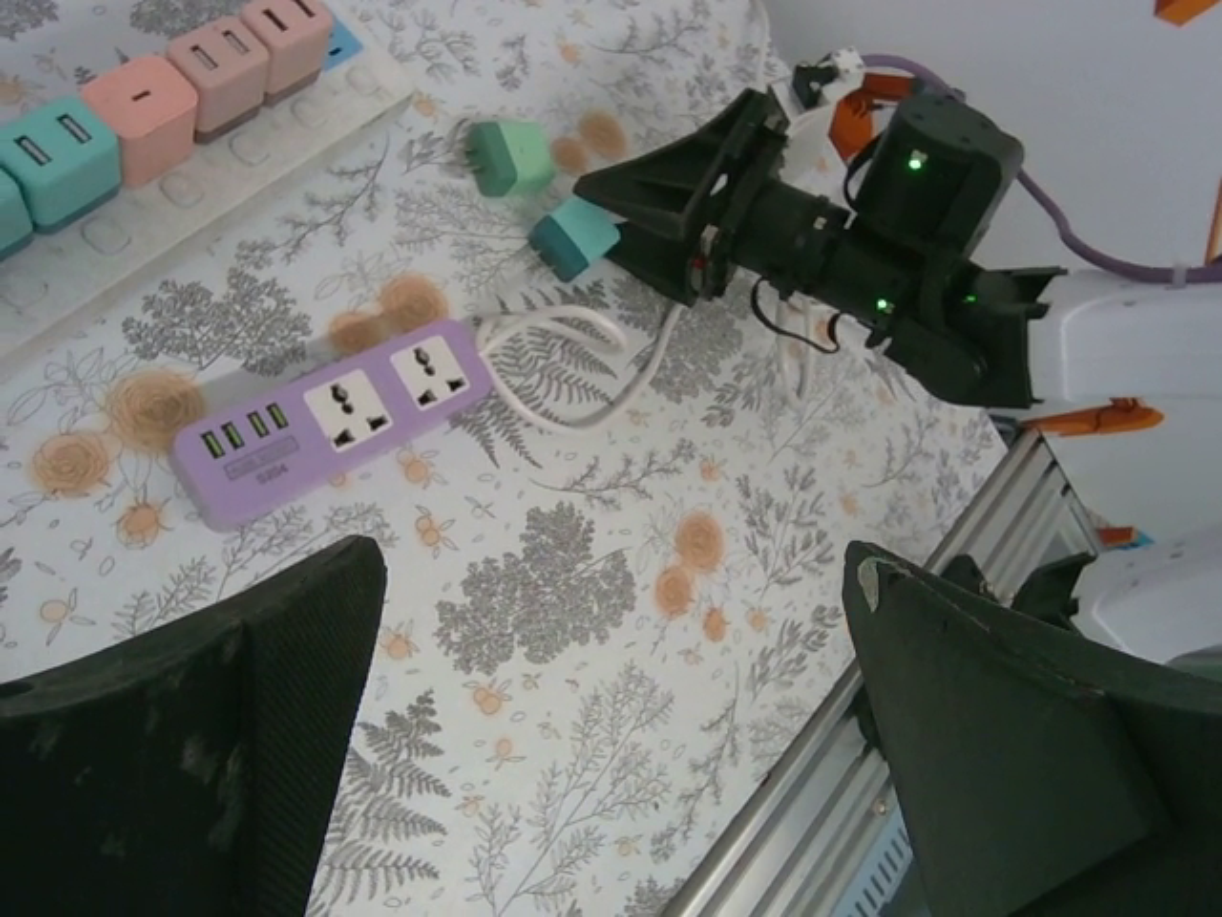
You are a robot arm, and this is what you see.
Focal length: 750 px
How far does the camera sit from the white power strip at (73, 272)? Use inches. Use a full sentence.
From the lens, the white power strip at (73, 272) is about 12.7 inches away.
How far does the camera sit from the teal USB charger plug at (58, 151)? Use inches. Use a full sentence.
From the lens, the teal USB charger plug at (58, 151) is about 11.4 inches away.
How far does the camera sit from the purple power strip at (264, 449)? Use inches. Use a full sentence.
From the lens, the purple power strip at (264, 449) is about 13.7 inches away.
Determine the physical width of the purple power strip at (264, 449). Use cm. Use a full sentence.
The real-world width of the purple power strip at (264, 449) is close to 5.0 centimeters.
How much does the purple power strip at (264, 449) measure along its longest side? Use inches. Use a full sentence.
Lengthwise, the purple power strip at (264, 449) comes in at around 6.3 inches.
